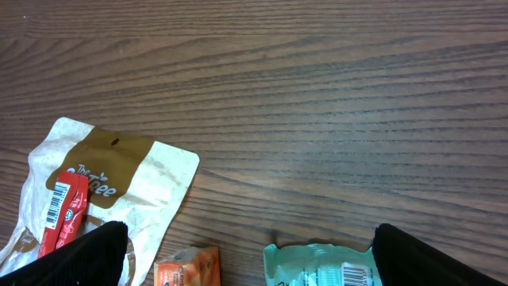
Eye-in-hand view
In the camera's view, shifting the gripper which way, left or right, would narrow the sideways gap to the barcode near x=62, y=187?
left
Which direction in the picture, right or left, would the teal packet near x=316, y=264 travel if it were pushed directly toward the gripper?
left
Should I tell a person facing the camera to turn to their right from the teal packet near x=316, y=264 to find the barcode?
yes
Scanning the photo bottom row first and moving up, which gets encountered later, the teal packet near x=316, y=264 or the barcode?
the barcode
